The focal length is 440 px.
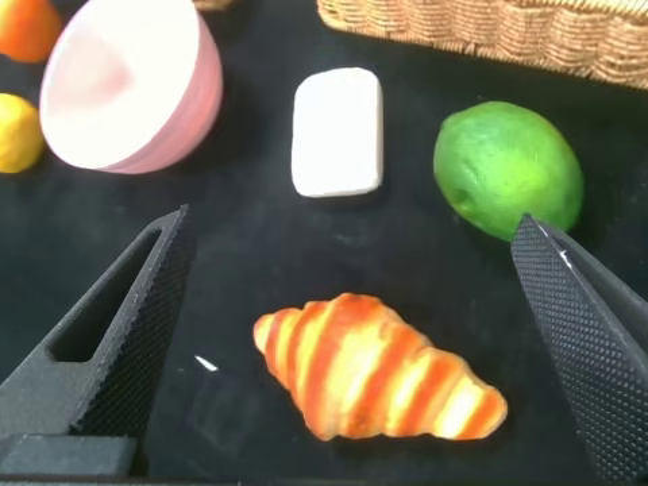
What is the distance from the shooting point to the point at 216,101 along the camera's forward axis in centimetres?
32.7

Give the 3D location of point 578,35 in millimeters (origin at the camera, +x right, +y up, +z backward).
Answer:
(133, 108, -229)

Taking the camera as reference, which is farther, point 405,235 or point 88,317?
point 405,235

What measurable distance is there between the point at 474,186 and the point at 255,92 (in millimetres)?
208

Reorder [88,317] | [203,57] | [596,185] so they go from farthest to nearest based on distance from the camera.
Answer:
[203,57] > [596,185] > [88,317]

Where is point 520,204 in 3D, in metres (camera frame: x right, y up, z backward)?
(0.093, 0.018, -0.208)

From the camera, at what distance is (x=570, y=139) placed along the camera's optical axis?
257mm

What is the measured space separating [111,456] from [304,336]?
19.5cm

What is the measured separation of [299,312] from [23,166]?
338 millimetres

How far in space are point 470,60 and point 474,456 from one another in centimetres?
24.4

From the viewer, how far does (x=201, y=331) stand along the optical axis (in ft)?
1.074

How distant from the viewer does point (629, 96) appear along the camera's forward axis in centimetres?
25.0

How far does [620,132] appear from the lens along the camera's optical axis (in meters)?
0.249

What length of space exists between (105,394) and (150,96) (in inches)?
13.95

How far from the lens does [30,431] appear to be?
2.53 inches

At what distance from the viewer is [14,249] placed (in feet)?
1.390

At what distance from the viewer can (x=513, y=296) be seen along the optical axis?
252mm

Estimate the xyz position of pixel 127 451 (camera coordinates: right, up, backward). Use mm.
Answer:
(-28, -30, -61)

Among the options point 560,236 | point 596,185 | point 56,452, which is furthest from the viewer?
point 596,185

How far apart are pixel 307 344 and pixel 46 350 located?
181mm

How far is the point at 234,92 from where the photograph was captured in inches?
14.13

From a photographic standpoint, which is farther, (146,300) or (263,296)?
(263,296)

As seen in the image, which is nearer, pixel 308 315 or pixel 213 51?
pixel 308 315
